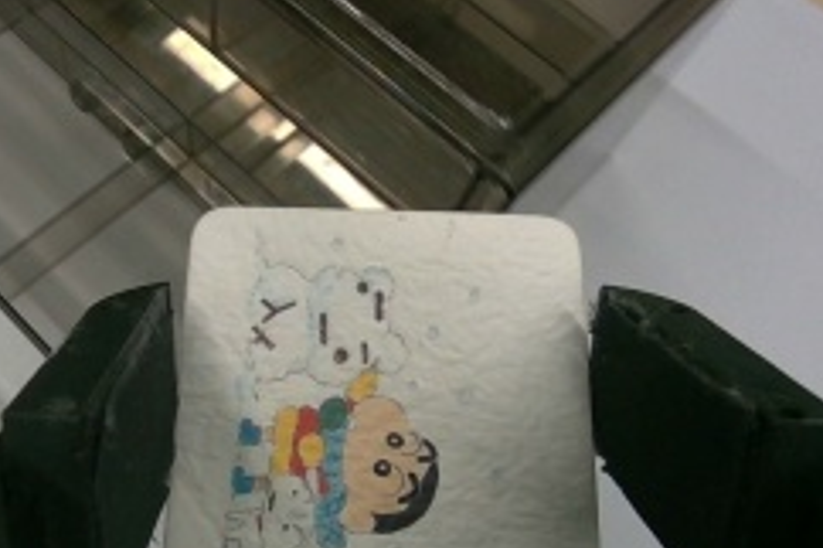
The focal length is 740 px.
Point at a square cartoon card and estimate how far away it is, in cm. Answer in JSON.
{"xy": [382, 481], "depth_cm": 8.5}
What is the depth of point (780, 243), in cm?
26.6
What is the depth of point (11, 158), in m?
0.241
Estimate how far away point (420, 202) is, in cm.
15.5
